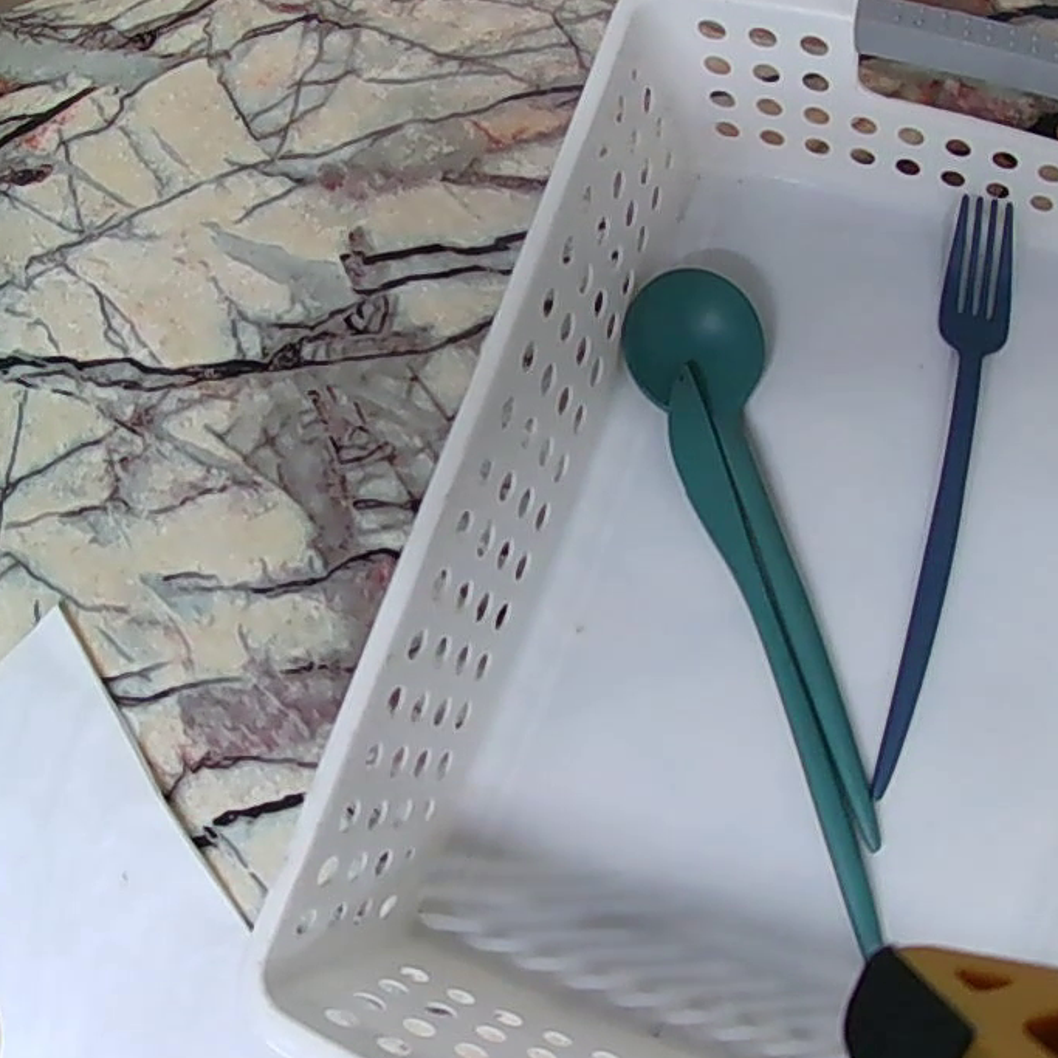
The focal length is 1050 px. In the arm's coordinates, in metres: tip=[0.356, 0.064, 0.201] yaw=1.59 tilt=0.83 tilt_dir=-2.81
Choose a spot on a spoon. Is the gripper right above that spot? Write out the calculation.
Spoon: pixel (745, 532)
Going straight down, the gripper lands at: (675, 811)
Gap right in the image: about 0.023 m
Gap up in the image: about 0.078 m
Image right, in the arm's axes = (cos(yaw), sin(yaw)) = (cos(1.59), sin(1.59)) = (-0.019, 1.000)
Image up, in the arm's axes = (-sin(yaw), cos(yaw)) = (-1.000, -0.019)
Move = gap right * image right + gap up * image up = 0.023 * (-0.019, 1.000) + 0.078 * (-1.000, -0.019) = (-0.078, 0.022) m
Goal = tip + move = (0.356, 0.064) + (-0.078, 0.022) = (0.278, 0.086) m
Length of the move = sqrt((-0.078)^2 + 0.022^2) = 0.081 m
Lined up (within 0.02 m)? 0.081 >= 0.02, so no
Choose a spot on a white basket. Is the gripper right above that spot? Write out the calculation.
White basket: pixel (496, 501)
Going straight down, the gripper lands at: (675, 811)
Gap right in the image: about -0.036 m
Gap up in the image: about 0.082 m
Image right, in the arm's axes = (cos(yaw), sin(yaw)) = (cos(1.59), sin(1.59)) = (-0.019, 1.000)
Image up, in the arm's axes = (-sin(yaw), cos(yaw)) = (-1.000, -0.019)
Move = gap right * image right + gap up * image up = -0.036 * (-0.019, 1.000) + 0.082 * (-1.000, -0.019) = (-0.081, -0.038) m
Goal = tip + move = (0.356, 0.064) + (-0.081, -0.038) = (0.275, 0.026) m
Length of the move = sqrt((-0.081)^2 + (-0.038)^2) = 0.089 m
Lined up (within 0.02 m)? 0.089 >= 0.02, so no
